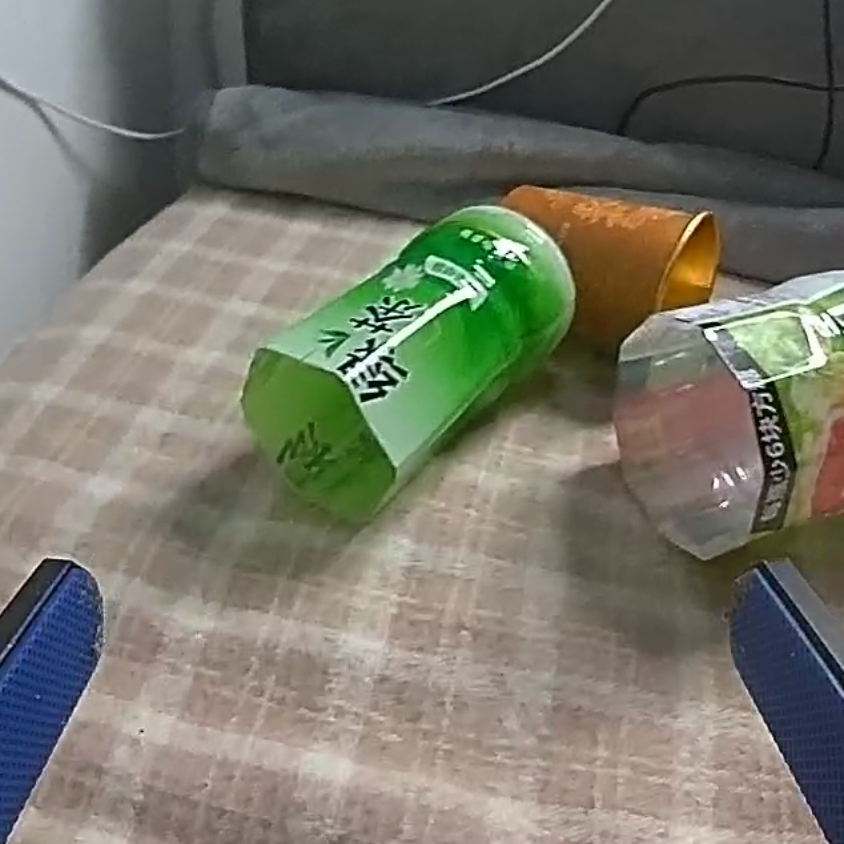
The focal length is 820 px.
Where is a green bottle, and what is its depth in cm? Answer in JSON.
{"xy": [368, 381], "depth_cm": 23.1}
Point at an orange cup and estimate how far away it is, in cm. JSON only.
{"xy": [642, 261], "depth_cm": 29.7}
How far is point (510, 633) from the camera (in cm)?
22.5
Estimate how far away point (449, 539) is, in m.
0.25
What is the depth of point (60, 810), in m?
0.16
